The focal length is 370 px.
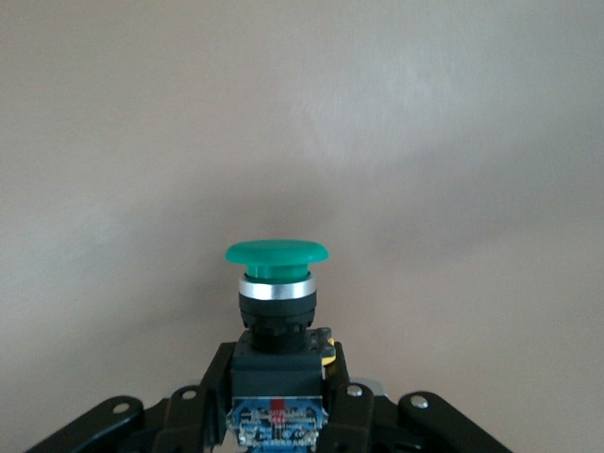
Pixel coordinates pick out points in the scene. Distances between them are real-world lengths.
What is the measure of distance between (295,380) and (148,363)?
207 millimetres

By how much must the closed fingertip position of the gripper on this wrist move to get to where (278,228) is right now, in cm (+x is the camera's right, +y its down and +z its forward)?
(-0.8, -5.9, 10.7)

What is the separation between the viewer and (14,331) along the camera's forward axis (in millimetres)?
291

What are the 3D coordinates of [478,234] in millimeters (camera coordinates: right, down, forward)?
(128, 5, 269)

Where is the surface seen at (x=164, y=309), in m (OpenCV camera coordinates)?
(-0.109, 0.064, 0.285)

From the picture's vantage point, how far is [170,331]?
28.9 centimetres

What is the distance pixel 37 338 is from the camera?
291 mm

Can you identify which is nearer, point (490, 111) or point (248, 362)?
point (248, 362)

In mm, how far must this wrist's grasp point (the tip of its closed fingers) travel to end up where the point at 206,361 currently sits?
154

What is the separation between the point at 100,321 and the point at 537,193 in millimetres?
346

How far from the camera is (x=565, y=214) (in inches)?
10.43

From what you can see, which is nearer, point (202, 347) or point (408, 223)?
point (408, 223)

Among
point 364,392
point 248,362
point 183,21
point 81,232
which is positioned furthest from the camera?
point 81,232

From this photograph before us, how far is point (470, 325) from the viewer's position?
283 mm

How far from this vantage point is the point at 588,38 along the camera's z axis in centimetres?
24.2

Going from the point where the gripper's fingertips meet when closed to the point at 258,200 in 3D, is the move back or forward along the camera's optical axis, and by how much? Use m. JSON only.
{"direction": "forward", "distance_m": 0.103}

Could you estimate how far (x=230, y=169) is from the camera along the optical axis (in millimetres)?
263

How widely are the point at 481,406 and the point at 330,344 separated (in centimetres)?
22.4

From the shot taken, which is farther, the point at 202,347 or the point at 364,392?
the point at 202,347

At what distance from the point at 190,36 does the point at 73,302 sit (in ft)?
0.720

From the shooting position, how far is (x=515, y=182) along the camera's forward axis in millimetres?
261

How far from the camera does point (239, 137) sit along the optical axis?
0.258 metres

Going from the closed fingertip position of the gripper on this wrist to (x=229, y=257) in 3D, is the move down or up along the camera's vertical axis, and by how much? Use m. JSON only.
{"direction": "up", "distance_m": 0.048}

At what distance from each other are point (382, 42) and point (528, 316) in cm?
23.2

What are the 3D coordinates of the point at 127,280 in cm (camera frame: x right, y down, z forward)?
(-13.6, 4.1, 28.1)

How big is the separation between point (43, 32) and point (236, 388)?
26.9 centimetres

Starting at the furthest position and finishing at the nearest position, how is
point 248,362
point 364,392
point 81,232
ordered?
1. point 81,232
2. point 248,362
3. point 364,392
